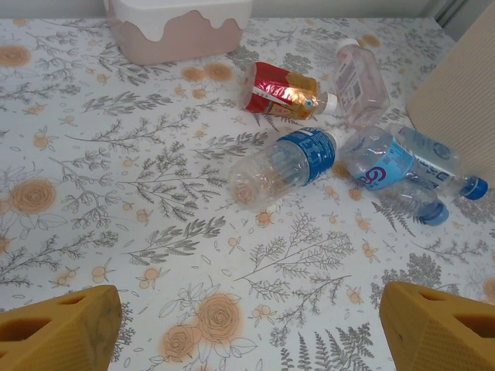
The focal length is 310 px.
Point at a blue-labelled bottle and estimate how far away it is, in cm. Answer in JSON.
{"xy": [289, 164], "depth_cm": 32.7}
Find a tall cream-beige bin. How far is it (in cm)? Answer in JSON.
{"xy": [451, 108], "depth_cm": 42.2}
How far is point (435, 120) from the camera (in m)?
0.459
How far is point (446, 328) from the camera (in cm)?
6.4
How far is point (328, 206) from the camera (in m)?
0.390
